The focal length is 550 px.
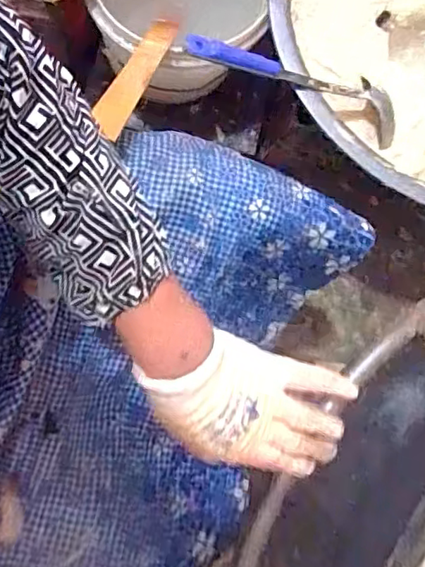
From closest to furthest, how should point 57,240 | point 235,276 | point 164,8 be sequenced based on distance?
point 57,240
point 235,276
point 164,8

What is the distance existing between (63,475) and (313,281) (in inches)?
11.96

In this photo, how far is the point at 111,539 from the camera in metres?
0.554

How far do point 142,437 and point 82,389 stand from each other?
9.5 centimetres

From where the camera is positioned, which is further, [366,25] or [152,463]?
[366,25]

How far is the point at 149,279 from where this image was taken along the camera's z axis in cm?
38.1

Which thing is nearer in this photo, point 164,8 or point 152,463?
point 152,463

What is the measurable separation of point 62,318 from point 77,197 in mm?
176

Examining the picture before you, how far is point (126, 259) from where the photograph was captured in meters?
0.366

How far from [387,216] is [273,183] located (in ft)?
2.125

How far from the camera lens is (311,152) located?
2.953ft

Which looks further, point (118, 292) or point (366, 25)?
point (366, 25)

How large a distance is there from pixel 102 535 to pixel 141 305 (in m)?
0.259

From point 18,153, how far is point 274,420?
11.06 inches

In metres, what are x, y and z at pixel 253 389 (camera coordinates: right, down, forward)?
(0.026, 0.071, 0.448)

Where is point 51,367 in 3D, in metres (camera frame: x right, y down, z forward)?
(-0.143, 0.069, 0.497)

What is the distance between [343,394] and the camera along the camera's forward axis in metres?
0.469

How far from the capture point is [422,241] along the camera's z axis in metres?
1.078

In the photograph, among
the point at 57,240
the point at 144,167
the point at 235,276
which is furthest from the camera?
the point at 235,276

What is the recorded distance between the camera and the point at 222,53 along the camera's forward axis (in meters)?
0.539

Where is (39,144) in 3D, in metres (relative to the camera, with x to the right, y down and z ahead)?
(-0.106, -0.084, 0.317)

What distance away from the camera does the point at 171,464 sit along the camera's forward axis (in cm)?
62.2

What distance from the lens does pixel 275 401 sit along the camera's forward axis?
46.5 centimetres
